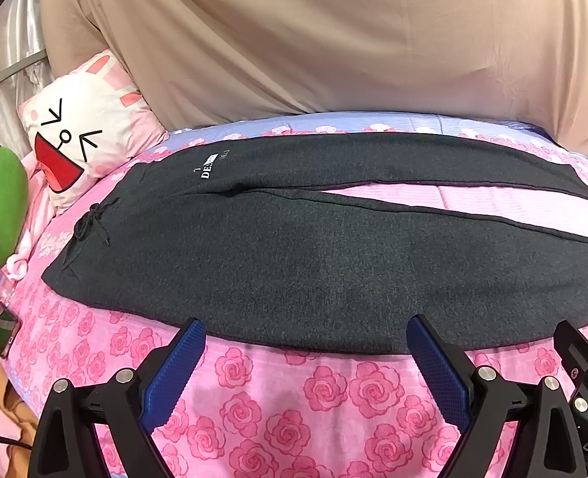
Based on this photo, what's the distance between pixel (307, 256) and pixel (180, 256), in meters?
0.134 meters

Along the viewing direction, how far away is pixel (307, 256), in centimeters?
24.0 centimeters

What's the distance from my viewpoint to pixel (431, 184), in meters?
0.301 meters

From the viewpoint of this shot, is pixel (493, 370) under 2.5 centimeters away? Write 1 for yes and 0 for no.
0

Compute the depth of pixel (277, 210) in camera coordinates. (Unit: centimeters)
29.1 centimeters

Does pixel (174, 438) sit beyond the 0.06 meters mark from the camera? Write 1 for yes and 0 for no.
1

